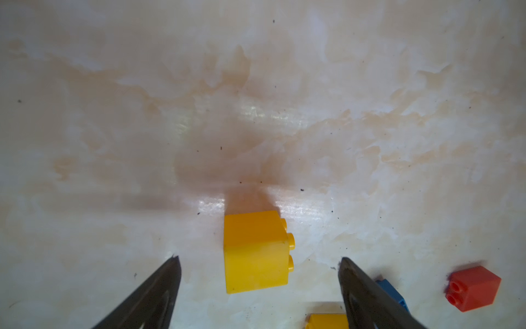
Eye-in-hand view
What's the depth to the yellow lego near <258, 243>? About 10.6 cm.
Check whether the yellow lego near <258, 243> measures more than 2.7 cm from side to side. Yes.
